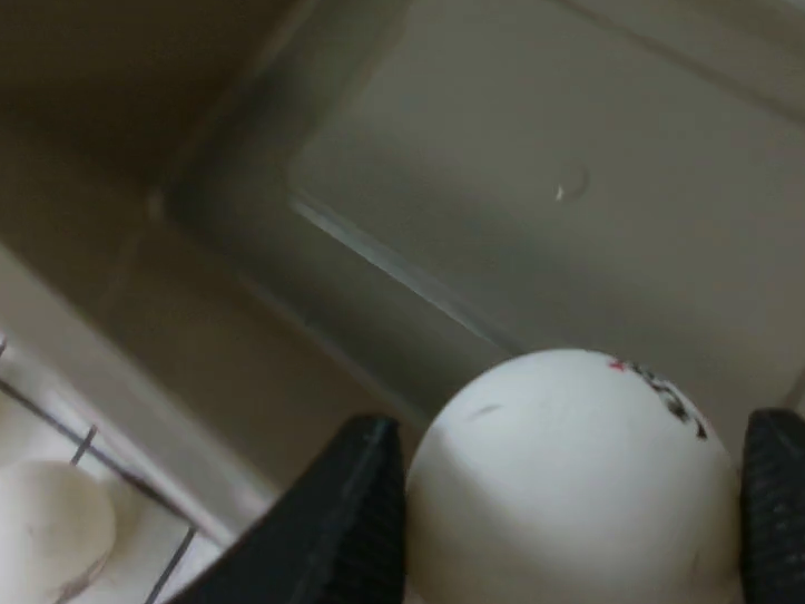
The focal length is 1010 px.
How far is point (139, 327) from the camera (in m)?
0.233
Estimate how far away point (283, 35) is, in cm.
34.5
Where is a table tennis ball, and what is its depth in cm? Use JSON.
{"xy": [573, 487], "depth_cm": 10.4}
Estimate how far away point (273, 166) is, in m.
0.327
